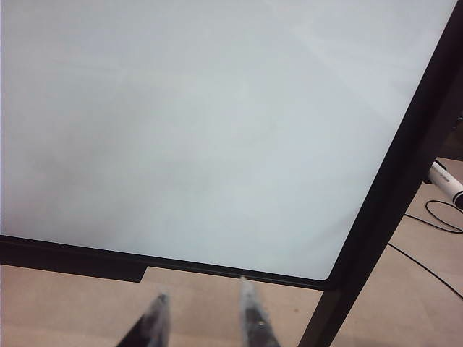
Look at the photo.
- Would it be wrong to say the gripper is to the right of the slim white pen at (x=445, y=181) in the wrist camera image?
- yes
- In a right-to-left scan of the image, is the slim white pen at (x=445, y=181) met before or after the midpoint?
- before
